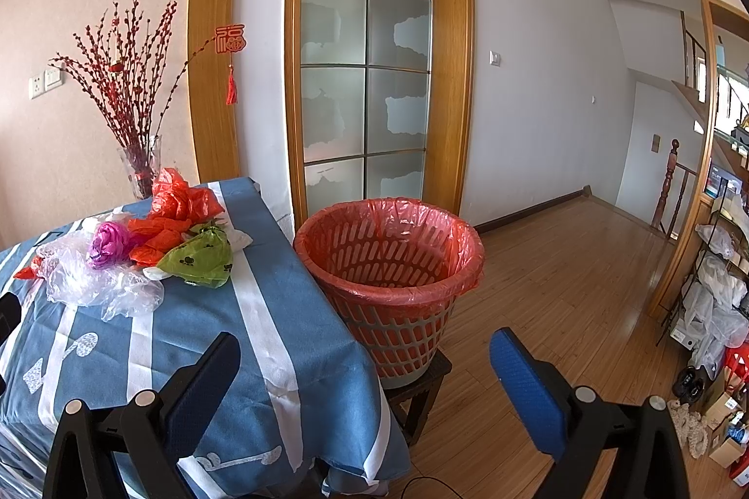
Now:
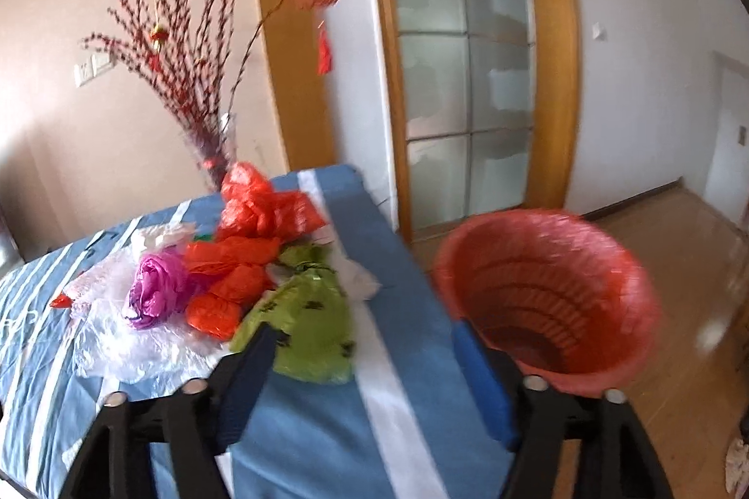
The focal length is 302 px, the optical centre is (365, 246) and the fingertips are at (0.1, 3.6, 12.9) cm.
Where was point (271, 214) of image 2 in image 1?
[186, 203]
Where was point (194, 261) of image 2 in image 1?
[135, 227]
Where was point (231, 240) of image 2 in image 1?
[158, 219]
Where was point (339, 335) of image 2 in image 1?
[223, 261]
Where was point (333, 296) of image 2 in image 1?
[221, 243]
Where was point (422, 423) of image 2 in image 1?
[270, 309]
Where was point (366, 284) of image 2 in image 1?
[244, 241]
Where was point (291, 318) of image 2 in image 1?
[195, 251]
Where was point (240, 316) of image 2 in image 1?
[164, 253]
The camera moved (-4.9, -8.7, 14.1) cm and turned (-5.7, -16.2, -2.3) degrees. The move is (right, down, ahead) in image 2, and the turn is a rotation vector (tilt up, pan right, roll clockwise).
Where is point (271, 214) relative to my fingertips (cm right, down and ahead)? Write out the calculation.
Match in image 1: (186, 203)
Lens distortion: too large to triangulate
Estimated depth ~ 32.9 cm
Right of the camera ~ -10.7 cm
Down from the camera ~ -3.7 cm
Offset = (right, down, depth) - fingertips = (-10.7, -3.7, 32.9) - (0.1, 3.6, 12.9) = (-10.8, -7.3, 20.0) cm
Would closing now pinch that exact spot? no
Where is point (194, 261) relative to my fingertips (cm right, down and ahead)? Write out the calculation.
Match in image 1: (135, 227)
Lens distortion: too large to triangulate
Estimated depth ~ 25.2 cm
Right of the camera ~ -16.1 cm
Down from the camera ~ 1.4 cm
Offset = (right, down, depth) - fingertips = (-16.1, 1.4, 25.2) - (0.1, 3.6, 12.9) = (-16.2, -2.2, 12.3) cm
Would closing now pinch that exact spot? no
